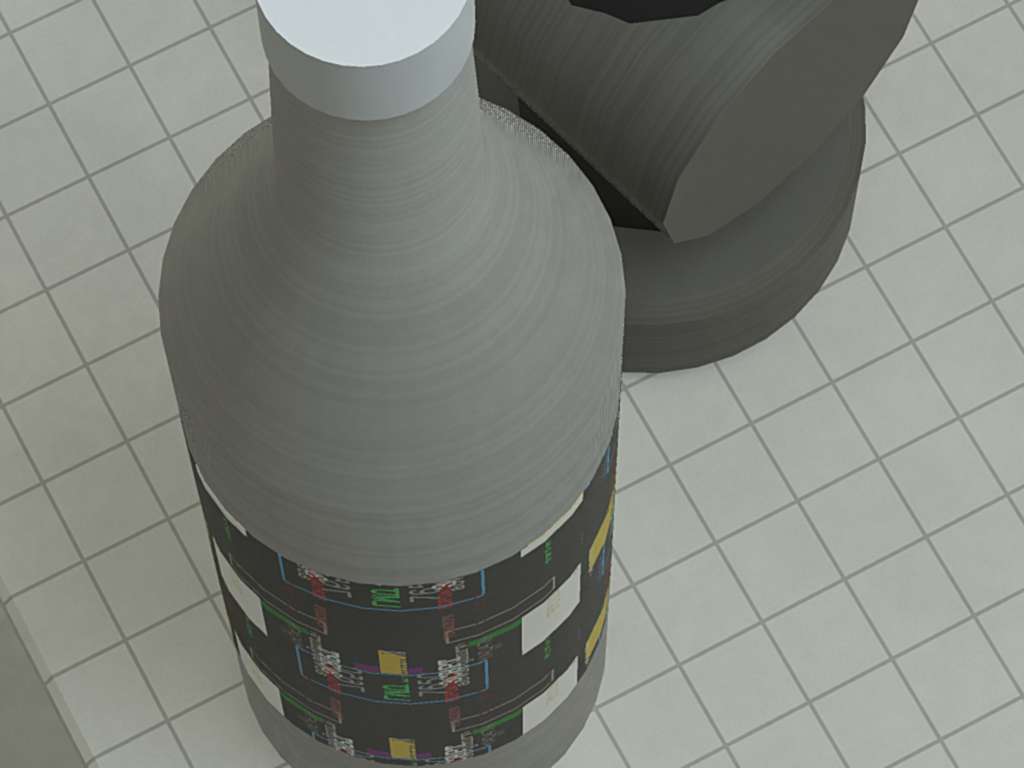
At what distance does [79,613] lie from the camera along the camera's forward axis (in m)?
0.816

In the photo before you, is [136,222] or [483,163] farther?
[136,222]

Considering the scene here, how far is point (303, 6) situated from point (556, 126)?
0.228 meters

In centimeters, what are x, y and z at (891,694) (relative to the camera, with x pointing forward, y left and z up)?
(80.8, -7.8, -6.4)

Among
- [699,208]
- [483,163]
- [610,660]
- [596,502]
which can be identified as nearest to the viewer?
[483,163]

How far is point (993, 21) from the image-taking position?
0.864 m

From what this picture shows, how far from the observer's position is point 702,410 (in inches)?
32.73

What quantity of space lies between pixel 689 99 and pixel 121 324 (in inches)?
6.65

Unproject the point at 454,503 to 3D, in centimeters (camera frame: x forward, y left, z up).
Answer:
(62.6, 0.9, -1.9)

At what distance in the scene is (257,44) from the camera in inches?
33.99

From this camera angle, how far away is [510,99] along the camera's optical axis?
0.819m

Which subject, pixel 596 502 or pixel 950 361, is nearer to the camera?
pixel 596 502

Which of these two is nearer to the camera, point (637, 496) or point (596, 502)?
point (596, 502)

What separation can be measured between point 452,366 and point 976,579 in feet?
0.790

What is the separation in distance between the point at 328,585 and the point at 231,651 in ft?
0.497

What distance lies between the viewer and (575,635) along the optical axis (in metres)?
0.736

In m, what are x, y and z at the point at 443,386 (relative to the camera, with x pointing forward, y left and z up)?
(0.607, 0.011, 0.000)

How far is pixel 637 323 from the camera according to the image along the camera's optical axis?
2.641 feet

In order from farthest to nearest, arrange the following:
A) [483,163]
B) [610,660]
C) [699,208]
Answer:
[610,660] → [699,208] → [483,163]

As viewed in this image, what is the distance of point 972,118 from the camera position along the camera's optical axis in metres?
0.856

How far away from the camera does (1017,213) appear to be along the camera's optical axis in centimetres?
84.7

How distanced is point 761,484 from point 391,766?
11.1 cm

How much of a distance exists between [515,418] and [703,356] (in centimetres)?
21.0
